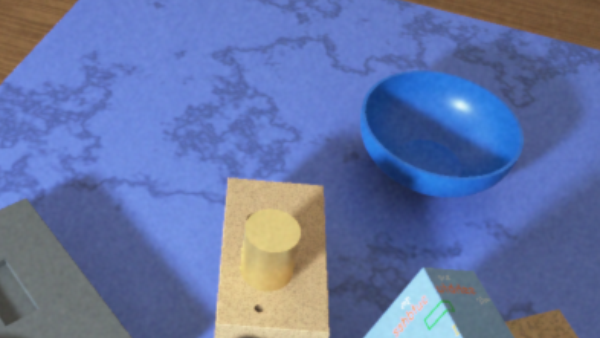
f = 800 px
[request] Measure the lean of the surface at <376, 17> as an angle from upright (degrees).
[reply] 90 deg.
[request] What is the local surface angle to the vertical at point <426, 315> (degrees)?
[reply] 21 deg.
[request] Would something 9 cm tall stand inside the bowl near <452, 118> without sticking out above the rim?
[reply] No.
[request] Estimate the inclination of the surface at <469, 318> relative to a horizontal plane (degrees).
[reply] 21 deg.
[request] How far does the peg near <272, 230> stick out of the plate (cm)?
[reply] 4 cm.
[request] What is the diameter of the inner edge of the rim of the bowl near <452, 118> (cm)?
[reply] 12 cm.
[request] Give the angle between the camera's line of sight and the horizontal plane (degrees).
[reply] 45 deg.
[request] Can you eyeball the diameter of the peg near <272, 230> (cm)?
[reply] 3 cm.
